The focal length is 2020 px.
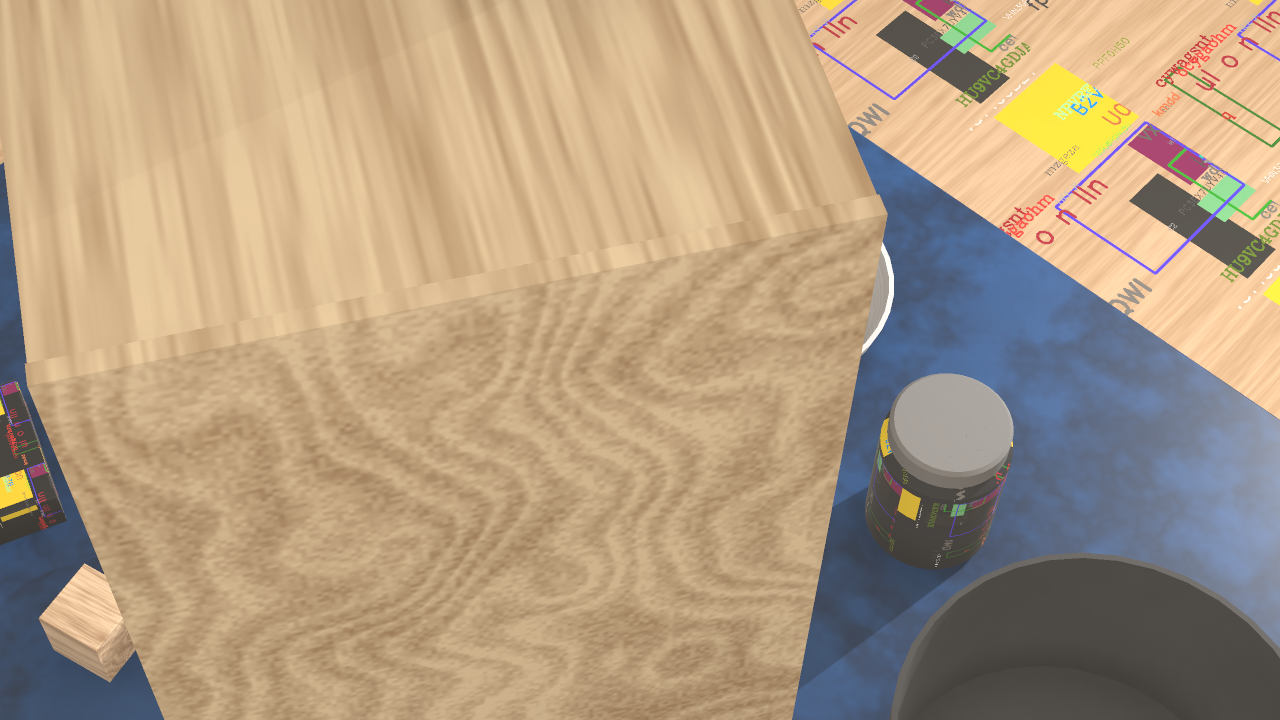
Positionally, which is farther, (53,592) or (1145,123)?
(1145,123)

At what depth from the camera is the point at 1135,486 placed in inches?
44.79

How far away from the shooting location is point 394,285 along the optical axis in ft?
1.838

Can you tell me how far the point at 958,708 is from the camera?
1.054 metres

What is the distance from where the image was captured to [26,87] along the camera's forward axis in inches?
23.59

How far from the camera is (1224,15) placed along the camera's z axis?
2344 mm

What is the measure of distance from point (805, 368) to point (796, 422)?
3.1 cm

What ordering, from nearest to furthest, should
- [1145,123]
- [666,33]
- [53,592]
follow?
[666,33] → [53,592] → [1145,123]

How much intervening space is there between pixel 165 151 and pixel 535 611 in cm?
22.3

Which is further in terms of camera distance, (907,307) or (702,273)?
(907,307)

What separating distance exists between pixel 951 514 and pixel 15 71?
0.590m

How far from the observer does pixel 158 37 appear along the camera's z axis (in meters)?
0.612

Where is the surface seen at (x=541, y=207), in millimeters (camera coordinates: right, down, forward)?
(-28, -43, 577)

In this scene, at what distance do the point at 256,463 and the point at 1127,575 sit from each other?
530 mm

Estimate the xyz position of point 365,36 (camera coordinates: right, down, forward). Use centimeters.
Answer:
(-8.3, -9.8, 61.3)

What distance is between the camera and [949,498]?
3.405ft

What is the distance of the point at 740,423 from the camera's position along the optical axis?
0.650m
